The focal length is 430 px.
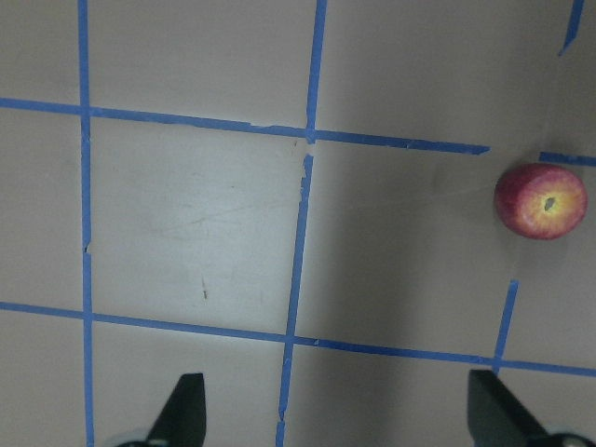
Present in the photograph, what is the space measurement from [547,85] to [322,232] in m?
0.272

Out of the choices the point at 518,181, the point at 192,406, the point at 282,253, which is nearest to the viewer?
the point at 192,406

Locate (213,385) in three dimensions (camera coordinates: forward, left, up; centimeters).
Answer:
(52.5, 10.8, -19.8)

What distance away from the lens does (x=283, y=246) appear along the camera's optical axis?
482 mm

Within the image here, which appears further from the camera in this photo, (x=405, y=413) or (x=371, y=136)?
(x=405, y=413)

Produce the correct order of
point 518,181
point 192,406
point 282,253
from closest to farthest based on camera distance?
point 192,406 → point 518,181 → point 282,253

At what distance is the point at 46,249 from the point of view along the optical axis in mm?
494

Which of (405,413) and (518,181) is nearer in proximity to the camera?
(518,181)

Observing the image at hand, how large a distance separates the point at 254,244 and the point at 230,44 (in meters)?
0.211

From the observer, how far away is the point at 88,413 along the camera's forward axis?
542 millimetres

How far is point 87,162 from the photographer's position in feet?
1.541

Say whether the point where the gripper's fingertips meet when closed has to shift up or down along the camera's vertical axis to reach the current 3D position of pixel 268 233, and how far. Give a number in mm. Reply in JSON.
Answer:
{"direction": "up", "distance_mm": 47}

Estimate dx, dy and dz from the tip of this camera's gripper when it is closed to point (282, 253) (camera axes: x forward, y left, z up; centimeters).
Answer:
(32.3, 3.4, 2.4)

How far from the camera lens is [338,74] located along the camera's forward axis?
438 mm

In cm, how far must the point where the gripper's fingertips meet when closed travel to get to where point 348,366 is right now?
37.1

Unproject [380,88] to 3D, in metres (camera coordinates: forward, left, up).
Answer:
(0.439, -0.080, 0.137)

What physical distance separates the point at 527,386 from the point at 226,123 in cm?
46.0

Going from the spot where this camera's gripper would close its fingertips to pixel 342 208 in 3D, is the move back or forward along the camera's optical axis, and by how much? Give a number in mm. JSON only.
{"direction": "forward", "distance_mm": 309}

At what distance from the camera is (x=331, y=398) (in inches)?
20.56

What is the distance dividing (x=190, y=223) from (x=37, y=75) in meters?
0.220

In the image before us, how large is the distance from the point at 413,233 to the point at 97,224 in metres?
0.354

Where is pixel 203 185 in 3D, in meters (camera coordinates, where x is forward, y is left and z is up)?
(0.470, 0.108, 0.040)

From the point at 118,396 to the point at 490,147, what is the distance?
1.716 feet

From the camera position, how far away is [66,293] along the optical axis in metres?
0.506

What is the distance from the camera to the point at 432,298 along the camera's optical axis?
0.488 metres

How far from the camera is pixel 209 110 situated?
0.452 meters
